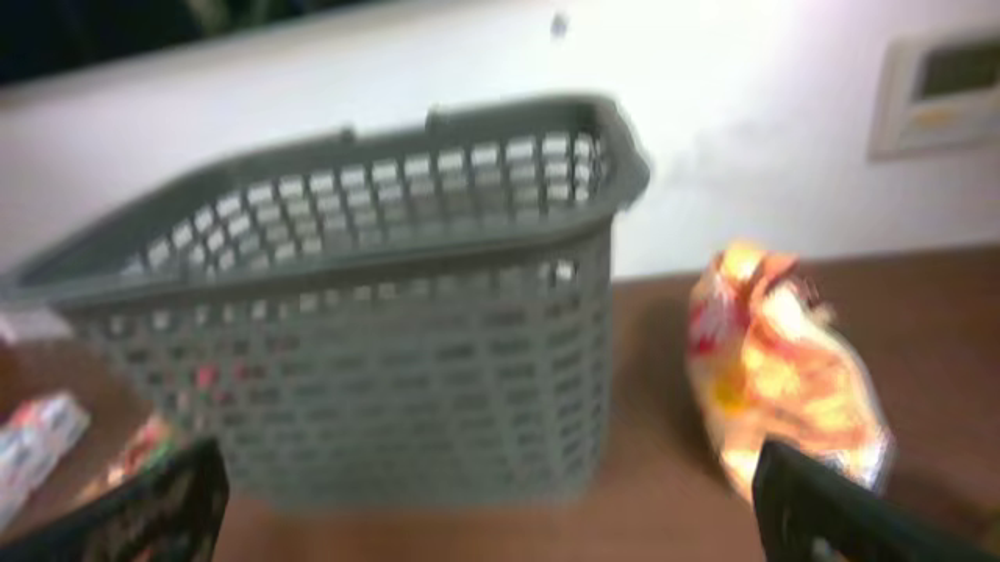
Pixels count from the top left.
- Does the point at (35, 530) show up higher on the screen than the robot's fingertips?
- No.
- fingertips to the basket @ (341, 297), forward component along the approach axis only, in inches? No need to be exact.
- 7 in.
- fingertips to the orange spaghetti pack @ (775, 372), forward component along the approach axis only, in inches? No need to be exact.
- 8 in.
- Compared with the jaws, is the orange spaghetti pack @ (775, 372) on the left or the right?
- Right.
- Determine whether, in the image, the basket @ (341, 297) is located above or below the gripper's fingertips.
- Above.
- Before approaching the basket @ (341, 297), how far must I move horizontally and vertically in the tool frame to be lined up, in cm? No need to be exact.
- 9 cm to the left; 6 cm down.
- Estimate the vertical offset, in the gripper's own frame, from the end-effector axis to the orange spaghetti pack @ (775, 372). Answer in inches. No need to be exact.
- 5 in down.
